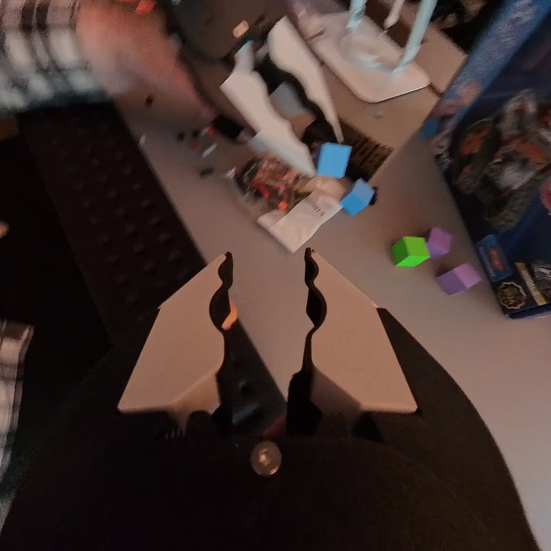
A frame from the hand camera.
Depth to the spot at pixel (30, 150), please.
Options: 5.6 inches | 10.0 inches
10.0 inches
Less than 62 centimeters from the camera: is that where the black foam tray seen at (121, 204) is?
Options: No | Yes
Yes
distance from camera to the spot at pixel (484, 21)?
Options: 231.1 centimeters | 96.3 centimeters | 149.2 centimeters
149.2 centimeters
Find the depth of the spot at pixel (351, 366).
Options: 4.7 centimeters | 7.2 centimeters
7.2 centimeters
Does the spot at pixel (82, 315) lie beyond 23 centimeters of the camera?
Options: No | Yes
Yes
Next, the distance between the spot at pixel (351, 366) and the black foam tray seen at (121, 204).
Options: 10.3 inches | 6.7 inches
10.3 inches
